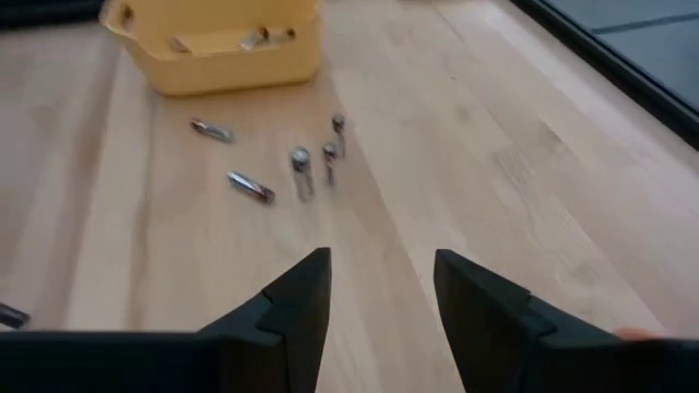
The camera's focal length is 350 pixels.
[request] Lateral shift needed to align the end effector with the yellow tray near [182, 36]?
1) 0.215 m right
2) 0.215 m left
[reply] 2) 0.215 m left
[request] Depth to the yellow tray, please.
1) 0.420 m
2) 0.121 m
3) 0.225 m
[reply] 1) 0.420 m
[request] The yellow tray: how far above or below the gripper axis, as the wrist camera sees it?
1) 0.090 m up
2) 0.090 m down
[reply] 1) 0.090 m up
